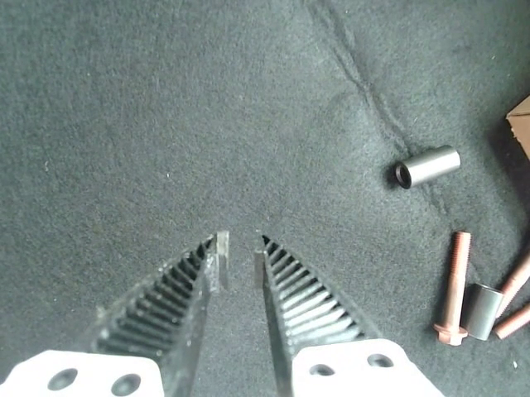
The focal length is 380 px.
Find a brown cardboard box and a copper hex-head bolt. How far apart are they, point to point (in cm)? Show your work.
Brown cardboard box: at (517, 117), depth: about 21.9 cm
Copper hex-head bolt: at (451, 334), depth: about 22.7 cm
Difference in the image plane: about 13.3 cm
Depth difference = 22.7 - 21.9 = 0.8 cm
Distance = sqrt(difference in the image plane^2 + depth difference^2) = sqrt(13.3^2 + 0.8^2) = 13.3 cm
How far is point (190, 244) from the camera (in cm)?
21.3
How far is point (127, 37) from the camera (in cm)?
19.7
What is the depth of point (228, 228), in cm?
21.5
